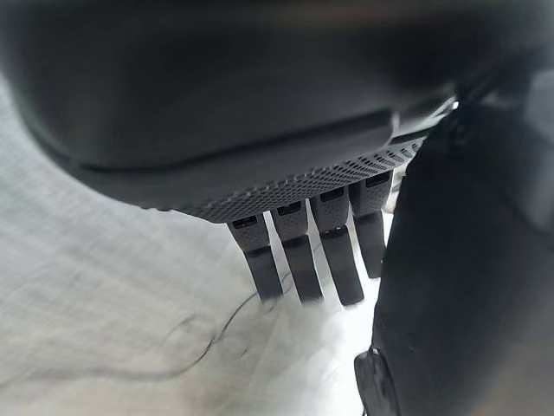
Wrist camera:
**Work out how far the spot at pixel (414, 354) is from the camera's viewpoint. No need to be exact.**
Approximately 7 cm.

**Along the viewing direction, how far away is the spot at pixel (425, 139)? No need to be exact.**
Approximately 6 cm.

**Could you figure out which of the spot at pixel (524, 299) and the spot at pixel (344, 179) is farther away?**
The spot at pixel (344, 179).

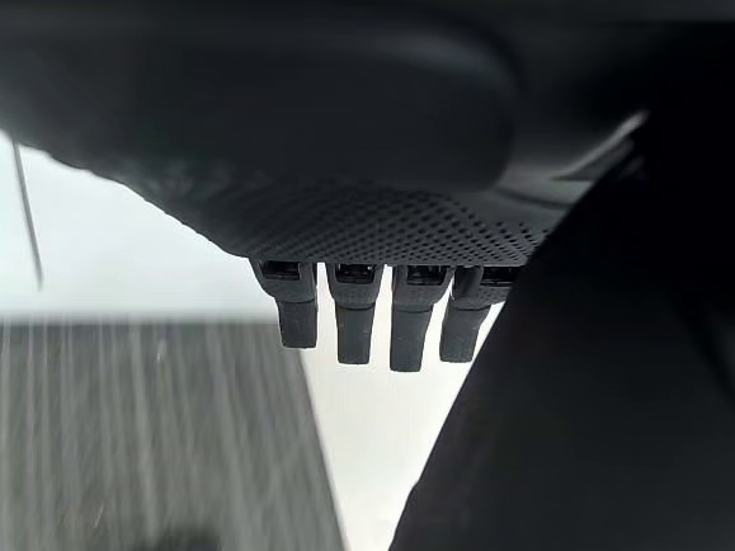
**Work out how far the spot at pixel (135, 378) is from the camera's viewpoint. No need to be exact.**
Approximately 60 cm.

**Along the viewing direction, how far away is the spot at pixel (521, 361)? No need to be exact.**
Approximately 6 cm.

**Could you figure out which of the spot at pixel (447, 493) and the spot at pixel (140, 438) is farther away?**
The spot at pixel (140, 438).

